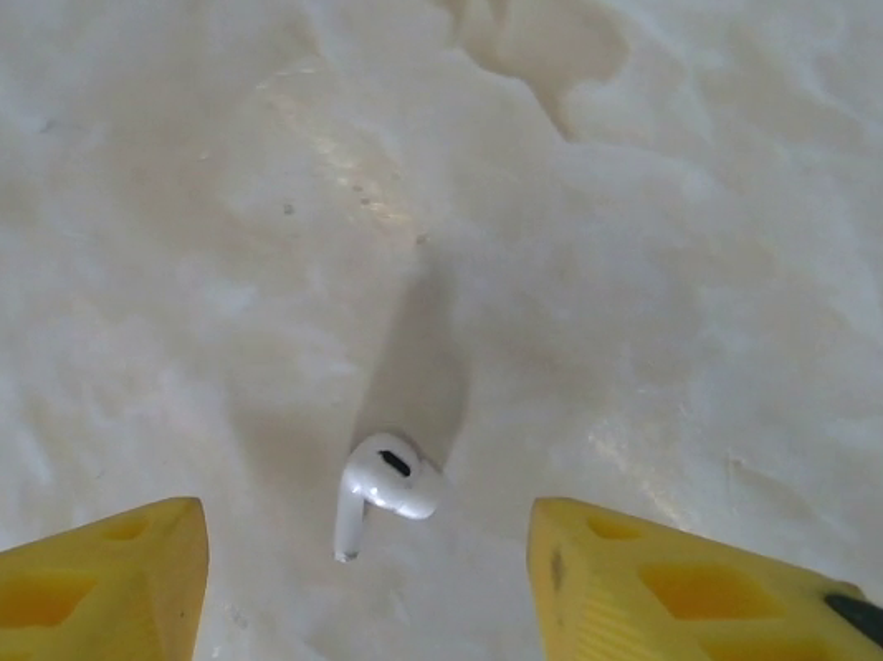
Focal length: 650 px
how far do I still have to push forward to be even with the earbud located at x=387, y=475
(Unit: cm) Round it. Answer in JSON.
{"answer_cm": 5}
